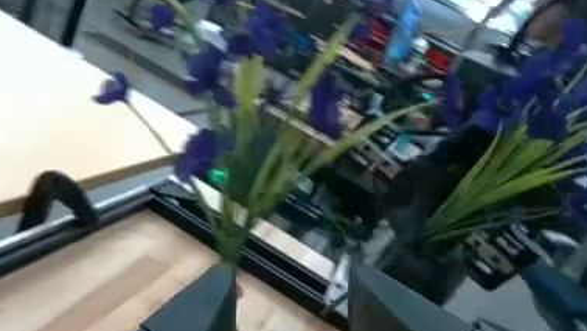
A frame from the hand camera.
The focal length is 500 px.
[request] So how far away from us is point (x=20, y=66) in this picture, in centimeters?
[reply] 97.7
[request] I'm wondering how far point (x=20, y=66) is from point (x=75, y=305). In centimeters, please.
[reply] 69.4
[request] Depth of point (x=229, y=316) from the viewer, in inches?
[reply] 3.4
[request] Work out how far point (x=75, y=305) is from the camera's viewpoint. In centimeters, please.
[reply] 46.8
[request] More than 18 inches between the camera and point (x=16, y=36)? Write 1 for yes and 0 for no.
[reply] 1
